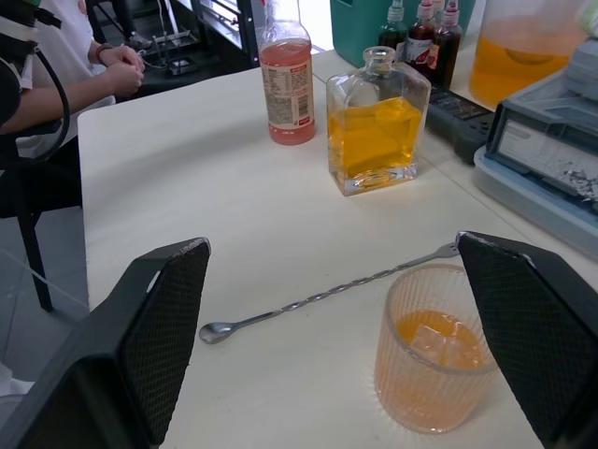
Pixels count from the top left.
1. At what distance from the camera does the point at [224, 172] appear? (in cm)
44.6 cm
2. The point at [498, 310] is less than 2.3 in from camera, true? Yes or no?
No
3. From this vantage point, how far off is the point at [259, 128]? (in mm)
512 mm
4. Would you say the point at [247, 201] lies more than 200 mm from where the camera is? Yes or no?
Yes
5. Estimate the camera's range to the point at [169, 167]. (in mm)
457 mm
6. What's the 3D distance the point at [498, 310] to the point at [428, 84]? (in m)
0.312 m
